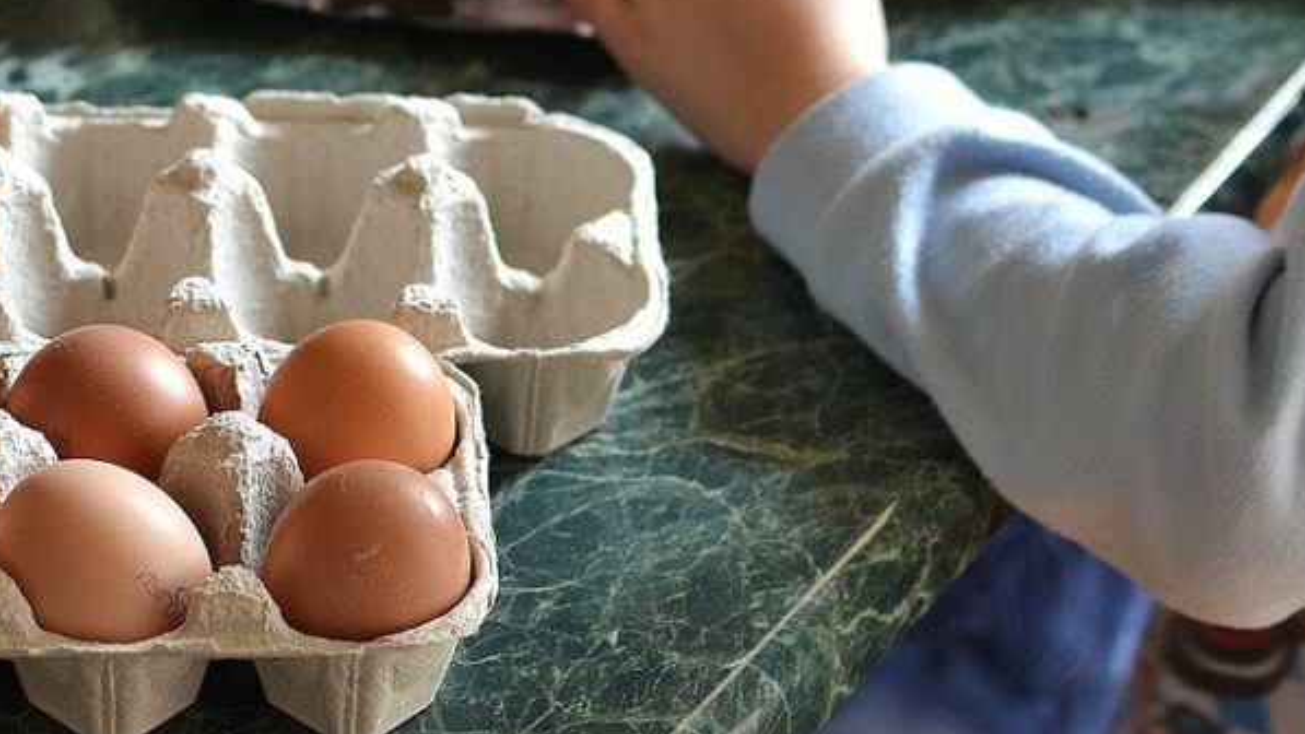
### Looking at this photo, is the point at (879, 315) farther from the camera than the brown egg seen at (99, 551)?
Yes

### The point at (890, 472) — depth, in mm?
The point at (890, 472) sits about 874 mm away.

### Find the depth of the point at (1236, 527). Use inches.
Somewhere near 32.4 in.

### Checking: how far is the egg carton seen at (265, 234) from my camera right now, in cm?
Roughly 87.7 cm from the viewpoint.

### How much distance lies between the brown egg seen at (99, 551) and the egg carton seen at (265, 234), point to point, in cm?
~12.9 cm

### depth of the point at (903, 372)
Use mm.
Approximately 896 mm.

